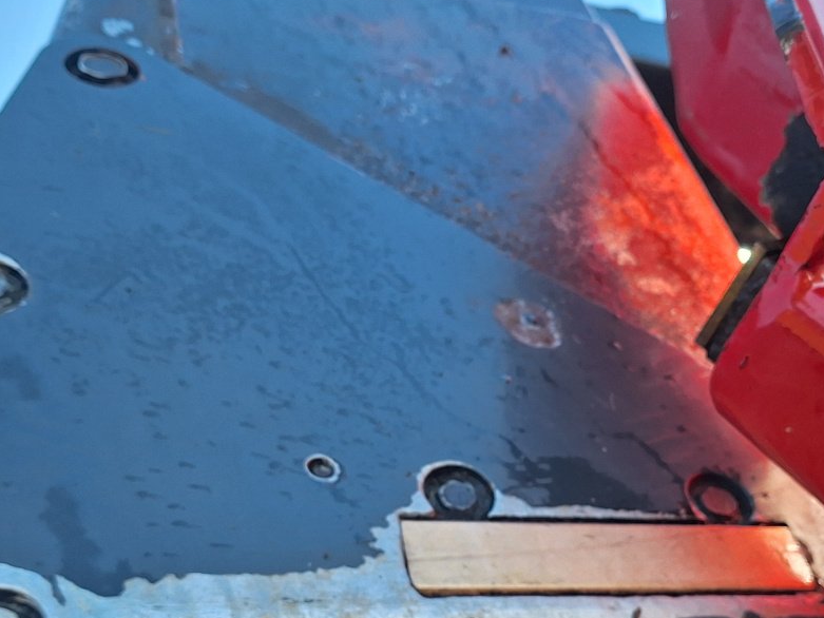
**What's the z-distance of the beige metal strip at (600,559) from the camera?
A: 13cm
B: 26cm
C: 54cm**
C

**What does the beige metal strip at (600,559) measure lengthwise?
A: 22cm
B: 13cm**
B

